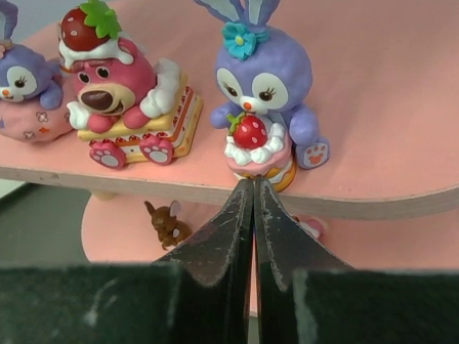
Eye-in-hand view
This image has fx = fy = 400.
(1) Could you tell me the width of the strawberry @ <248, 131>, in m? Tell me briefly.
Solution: 0.013m, roughly.
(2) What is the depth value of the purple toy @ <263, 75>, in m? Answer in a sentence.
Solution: It's roughly 0.136m from the lens.
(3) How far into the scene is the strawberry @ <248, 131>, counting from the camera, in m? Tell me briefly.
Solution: About 0.145m.
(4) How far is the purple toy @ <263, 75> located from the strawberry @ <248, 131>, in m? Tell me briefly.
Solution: roughly 0.022m
